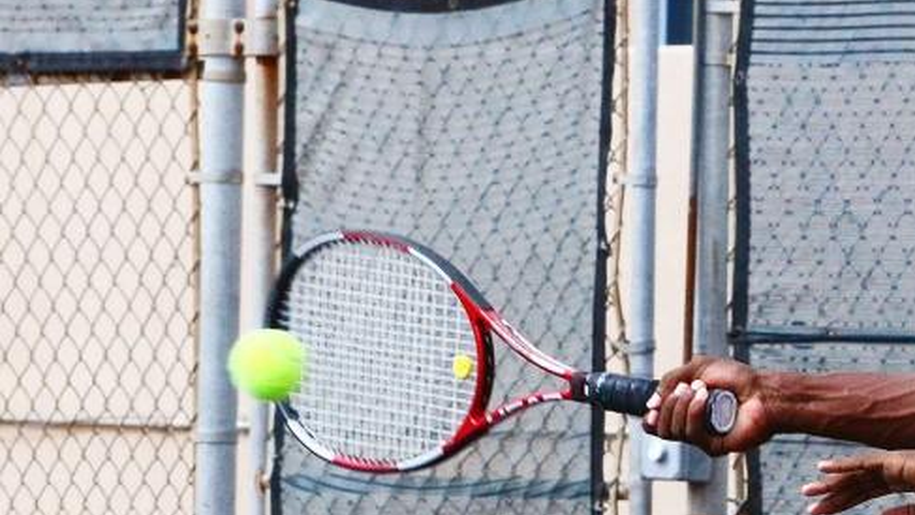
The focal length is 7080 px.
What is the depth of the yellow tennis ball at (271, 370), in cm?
1089.8
